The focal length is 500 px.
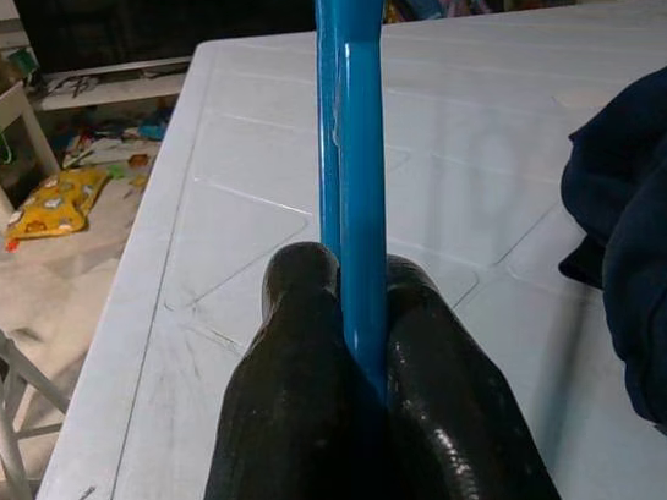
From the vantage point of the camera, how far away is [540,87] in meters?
0.474

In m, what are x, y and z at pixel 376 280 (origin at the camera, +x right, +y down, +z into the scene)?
(0.006, 0.004, 0.068)

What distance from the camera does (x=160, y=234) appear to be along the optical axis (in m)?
0.316

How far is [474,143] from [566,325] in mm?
194

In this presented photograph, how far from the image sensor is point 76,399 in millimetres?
217

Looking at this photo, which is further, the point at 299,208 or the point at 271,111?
the point at 271,111

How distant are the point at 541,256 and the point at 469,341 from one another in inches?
8.93

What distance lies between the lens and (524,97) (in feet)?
1.498

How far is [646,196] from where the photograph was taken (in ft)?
0.590

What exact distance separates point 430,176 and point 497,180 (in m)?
0.044

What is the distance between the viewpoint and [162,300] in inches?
10.44

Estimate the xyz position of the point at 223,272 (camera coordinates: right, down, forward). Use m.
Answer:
(-0.061, 0.012, 0.279)

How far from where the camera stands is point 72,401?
216 millimetres

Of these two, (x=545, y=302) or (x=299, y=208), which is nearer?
(x=545, y=302)

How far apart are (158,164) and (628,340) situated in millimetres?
348

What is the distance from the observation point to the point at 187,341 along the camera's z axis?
23.7 centimetres

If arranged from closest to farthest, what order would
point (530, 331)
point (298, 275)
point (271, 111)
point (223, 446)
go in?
point (223, 446) → point (298, 275) → point (530, 331) → point (271, 111)
